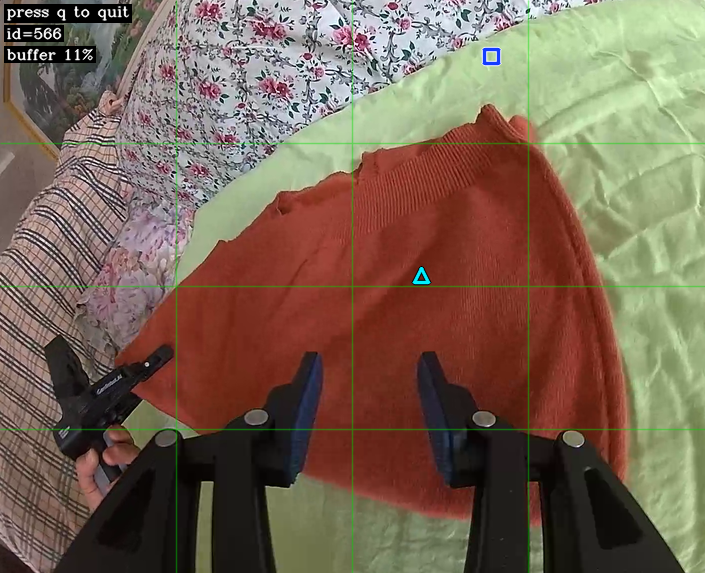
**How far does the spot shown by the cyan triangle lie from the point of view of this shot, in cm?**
19.1 centimeters

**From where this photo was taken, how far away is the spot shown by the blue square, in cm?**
24.2 centimeters

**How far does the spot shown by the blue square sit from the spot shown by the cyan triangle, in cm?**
27.3 centimeters

